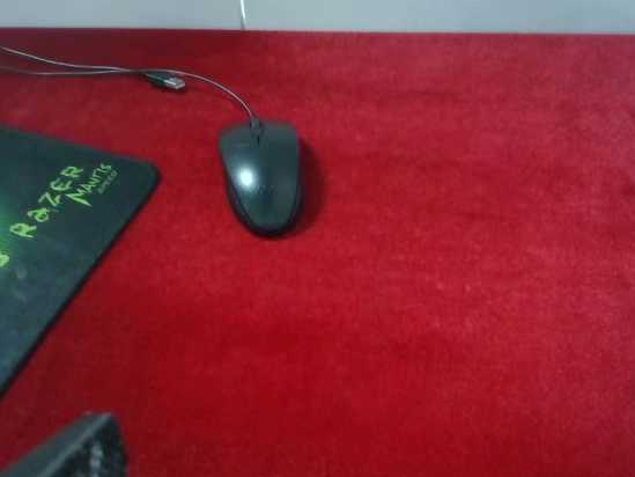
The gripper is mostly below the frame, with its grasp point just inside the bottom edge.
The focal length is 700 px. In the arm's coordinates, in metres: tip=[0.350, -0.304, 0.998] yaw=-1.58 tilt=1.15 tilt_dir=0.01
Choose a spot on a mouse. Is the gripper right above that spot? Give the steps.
Mouse: at (260, 151)
Spot straight below the gripper: below the picture
Offset right in the picture ≈ -0.074 m
Offset up in the picture ≈ 0.337 m
Picture right, in the arm's axes = (cos(yaw), sin(yaw)) = (cos(-1.58), sin(-1.58)) = (-0.009, -1.000)
Picture up, in the arm's axes = (-sin(yaw), cos(yaw)) = (1.000, -0.009)
Move = offset right · picture right + offset up · picture up = -0.074 · (-0.009, -1.000) + 0.337 · (1.000, -0.009) = (0.338, 0.071) m
New position = tip + move = (0.350, -0.304) + (0.338, 0.071) = (0.688, -0.233) m
Length of the move = √(0.338² + 0.071²) = 0.345 m
Lined up (within 0.02 m)? 0.345 ≥ 0.02, so no
